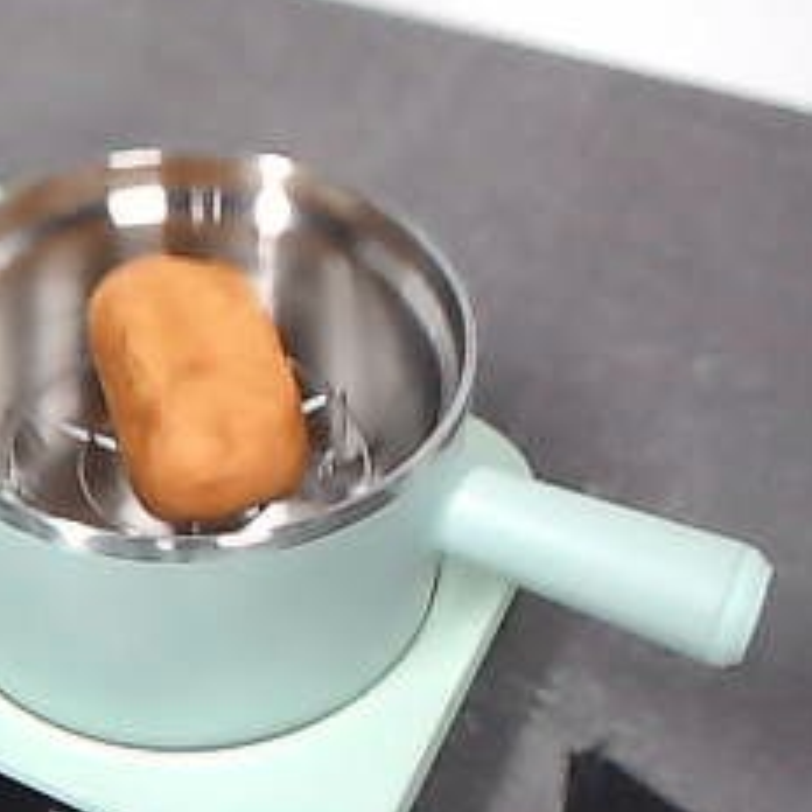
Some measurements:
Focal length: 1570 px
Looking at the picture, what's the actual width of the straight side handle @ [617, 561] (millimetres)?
I'd put it at 29 mm.
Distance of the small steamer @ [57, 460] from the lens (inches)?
About 17.8 in.
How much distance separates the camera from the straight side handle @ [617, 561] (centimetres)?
Estimated at 39.2 cm.
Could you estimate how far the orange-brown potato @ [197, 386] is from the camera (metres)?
It's about 0.406 m away.
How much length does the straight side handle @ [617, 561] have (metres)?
Around 0.080 m long.
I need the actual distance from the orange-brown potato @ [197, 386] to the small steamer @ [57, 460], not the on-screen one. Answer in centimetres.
The distance is about 6.4 cm.
